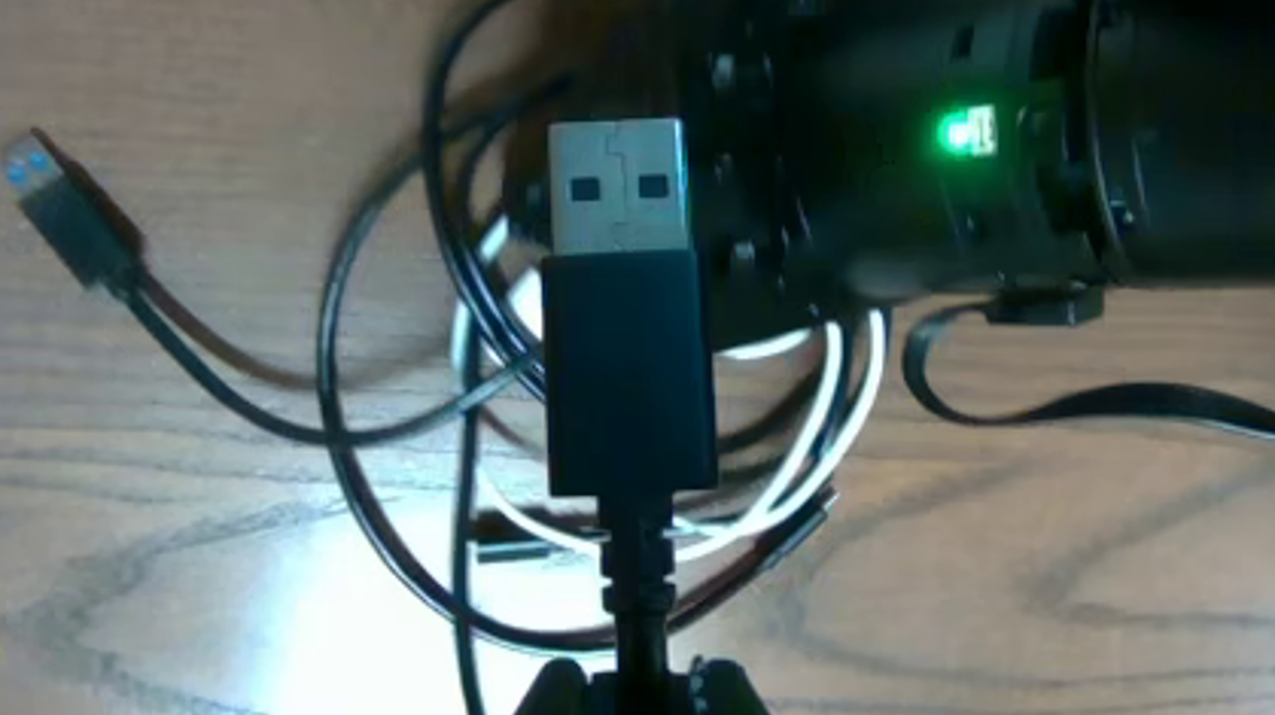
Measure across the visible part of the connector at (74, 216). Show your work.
Real span ≈ 4.3 cm
Edge pixels: (12, 145), (130, 280)
Apparent span = √((130 - 12)² + (280 - 145)²) = 179 px
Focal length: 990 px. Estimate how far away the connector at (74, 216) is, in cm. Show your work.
Depth = focal length × real span / apparent span = 990 × 4.3 / 179 = 23.8 cm
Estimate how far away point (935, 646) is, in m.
0.328
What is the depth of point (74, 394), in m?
0.261
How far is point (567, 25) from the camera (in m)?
0.271
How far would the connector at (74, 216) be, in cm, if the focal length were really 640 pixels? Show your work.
Depth = focal length × real span / apparent span = 640 × 4.3 / 179 = 15.4 cm
